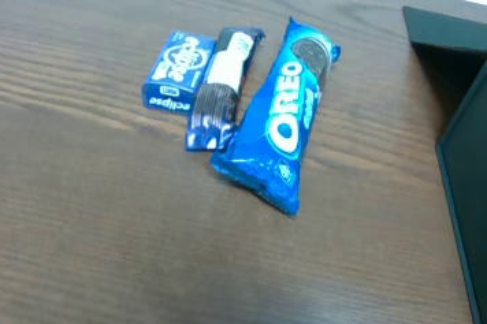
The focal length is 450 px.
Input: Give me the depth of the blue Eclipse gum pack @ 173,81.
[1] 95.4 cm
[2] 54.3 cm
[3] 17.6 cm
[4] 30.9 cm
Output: [4]
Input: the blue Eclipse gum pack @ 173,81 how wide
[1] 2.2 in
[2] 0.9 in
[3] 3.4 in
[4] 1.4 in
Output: [4]
